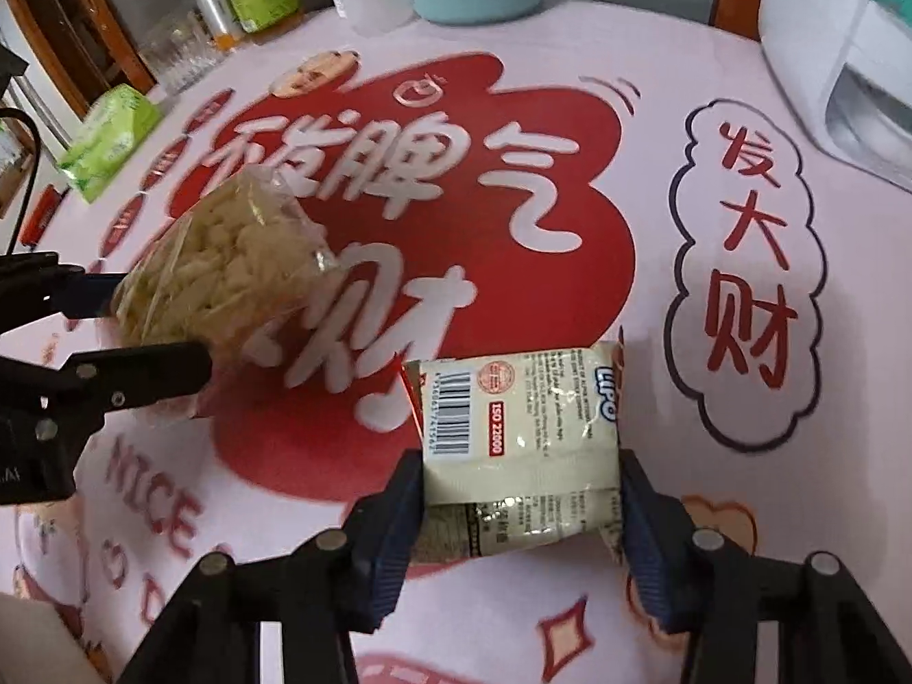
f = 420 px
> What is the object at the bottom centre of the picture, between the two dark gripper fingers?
It is a small cream-coloured packet with a barcode and a red ISO 22000 label on it.
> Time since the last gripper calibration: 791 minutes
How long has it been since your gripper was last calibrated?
It has been 791 minutes since my gripper was last calibrated.
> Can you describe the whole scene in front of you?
I see a pale pink table surface decorated with a big red patch, Chinese writing and small doodles. Two black grippers reach in, one at the left by a clear packet of pale pieces and one at the bottom around a printed packet. Bottles, containers and a bright green packet sit along the far edge.
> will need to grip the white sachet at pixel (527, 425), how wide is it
5.0cm
